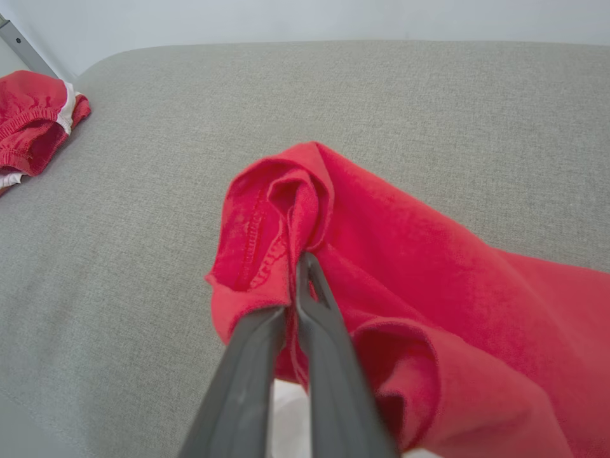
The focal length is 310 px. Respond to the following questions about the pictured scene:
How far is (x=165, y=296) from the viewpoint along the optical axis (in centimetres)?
22.3

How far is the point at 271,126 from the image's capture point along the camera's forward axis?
0.928 ft

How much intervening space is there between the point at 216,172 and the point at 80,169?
0.548ft

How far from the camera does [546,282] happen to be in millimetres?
165

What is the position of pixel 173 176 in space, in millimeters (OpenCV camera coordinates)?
(-117, -47, 275)

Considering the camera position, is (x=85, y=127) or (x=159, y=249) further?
(x=85, y=127)

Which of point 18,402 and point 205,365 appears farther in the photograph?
point 18,402

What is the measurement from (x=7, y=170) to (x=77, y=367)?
247 mm

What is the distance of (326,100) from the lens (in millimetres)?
289

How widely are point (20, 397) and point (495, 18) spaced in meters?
0.667

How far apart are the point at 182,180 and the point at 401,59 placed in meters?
0.249

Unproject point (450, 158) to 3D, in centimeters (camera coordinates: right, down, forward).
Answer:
(10.6, -5.2, 22.6)

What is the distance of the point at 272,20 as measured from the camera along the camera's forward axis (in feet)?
1.760

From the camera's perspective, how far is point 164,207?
260 mm

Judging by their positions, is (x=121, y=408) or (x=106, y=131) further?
(x=106, y=131)

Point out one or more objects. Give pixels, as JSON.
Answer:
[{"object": "garment", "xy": [436, 287]}]

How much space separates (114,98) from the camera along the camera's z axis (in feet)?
1.281

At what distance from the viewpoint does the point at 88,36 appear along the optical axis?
2.378ft
